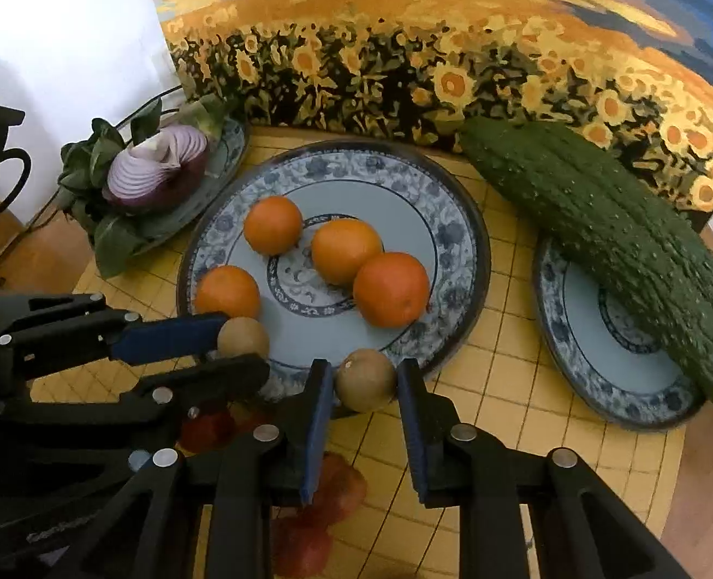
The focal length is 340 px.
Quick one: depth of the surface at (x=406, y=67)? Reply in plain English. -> 0.184m or so.
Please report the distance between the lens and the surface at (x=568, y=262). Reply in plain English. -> Somewhere near 0.163m.
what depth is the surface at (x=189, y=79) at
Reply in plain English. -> It's about 0.260m away.
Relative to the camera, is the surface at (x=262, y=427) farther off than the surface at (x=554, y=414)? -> no
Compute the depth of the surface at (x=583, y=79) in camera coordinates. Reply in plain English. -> About 0.133m.
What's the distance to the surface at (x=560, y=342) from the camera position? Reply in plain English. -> The camera is 0.140m from the surface at (x=560, y=342).
